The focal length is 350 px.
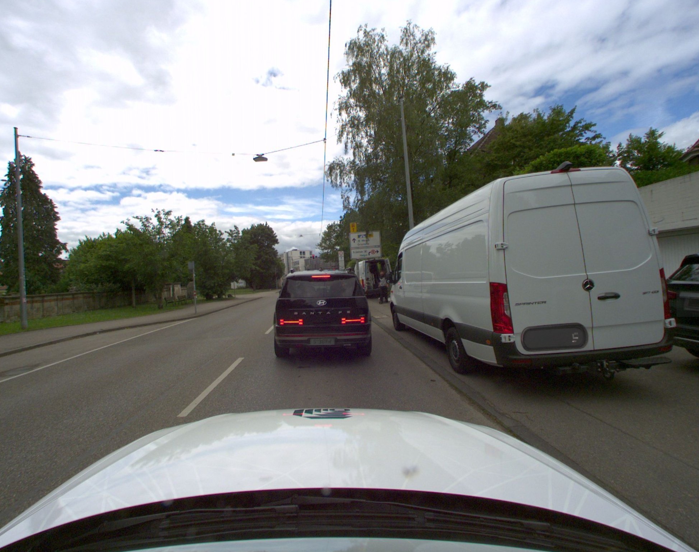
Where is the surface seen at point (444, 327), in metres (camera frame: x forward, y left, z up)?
(6.11, -1.57, -0.86)

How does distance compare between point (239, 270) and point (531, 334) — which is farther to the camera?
point (239, 270)

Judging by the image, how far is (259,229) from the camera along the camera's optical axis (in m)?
59.1

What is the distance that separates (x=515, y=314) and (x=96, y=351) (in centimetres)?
987

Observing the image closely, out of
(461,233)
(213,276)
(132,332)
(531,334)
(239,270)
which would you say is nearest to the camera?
(531,334)

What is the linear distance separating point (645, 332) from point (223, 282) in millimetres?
32371

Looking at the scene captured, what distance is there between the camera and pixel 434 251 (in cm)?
619

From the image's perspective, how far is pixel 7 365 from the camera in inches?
293

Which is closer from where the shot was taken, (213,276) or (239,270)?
(213,276)

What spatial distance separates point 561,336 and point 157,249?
22.0m

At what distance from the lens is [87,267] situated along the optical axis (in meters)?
22.6

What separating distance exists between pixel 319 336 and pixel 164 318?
14.2m

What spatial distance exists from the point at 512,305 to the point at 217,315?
1631cm

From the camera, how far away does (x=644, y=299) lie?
4.24m

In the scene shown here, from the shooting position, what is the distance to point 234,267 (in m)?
33.3

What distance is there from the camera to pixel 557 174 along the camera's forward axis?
4296 millimetres

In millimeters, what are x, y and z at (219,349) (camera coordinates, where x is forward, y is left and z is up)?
(7588, 2941, -1630)

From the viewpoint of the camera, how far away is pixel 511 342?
4075mm

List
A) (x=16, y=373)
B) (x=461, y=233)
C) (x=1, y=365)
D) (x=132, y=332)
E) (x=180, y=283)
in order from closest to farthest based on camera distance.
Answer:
1. (x=461, y=233)
2. (x=16, y=373)
3. (x=1, y=365)
4. (x=132, y=332)
5. (x=180, y=283)

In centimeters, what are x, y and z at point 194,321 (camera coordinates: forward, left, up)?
(1566, 730, -209)

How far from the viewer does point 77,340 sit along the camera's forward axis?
36.7 ft

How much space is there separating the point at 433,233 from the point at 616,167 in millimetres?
2555

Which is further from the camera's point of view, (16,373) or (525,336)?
(16,373)
